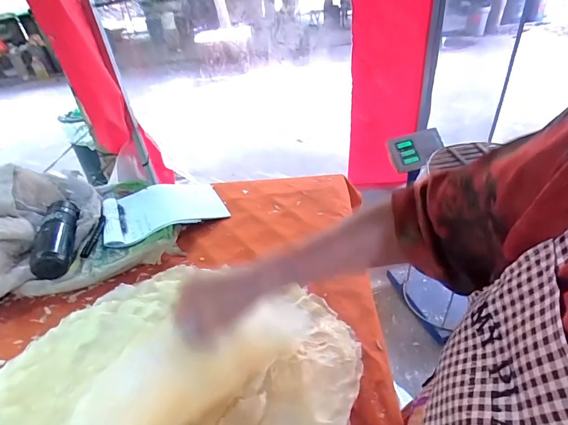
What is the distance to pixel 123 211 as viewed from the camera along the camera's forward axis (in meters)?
0.980

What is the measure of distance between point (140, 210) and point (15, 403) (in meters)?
0.501

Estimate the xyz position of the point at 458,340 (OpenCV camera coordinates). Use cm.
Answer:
(14.6, 10.7, 29.7)

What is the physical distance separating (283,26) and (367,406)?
1835 millimetres

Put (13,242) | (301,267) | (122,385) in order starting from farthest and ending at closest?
(13,242) > (122,385) > (301,267)

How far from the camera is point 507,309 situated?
0.824 ft

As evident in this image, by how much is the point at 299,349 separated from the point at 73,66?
4.984ft

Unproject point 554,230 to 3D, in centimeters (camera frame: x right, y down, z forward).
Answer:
(17.5, 1.2, 23.0)

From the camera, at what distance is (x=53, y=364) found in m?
0.619

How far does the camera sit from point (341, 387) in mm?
528

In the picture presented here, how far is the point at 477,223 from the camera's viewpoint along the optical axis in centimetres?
32.5

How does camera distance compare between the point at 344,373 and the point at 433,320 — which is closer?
the point at 344,373

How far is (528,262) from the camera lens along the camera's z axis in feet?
0.807

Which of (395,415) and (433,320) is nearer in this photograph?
(395,415)

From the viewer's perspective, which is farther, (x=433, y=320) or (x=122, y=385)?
(x=433, y=320)

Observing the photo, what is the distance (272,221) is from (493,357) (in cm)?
70.4

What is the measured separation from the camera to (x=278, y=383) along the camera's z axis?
1.793 feet

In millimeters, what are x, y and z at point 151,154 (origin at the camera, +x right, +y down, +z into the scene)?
(-816, -356, 2185)

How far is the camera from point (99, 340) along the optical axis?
0.644 metres

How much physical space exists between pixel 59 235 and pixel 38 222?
0.331ft

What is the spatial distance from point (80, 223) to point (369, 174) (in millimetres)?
1575

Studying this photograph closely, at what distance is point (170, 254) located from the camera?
0.851m

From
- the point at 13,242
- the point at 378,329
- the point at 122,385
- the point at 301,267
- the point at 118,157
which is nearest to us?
the point at 301,267
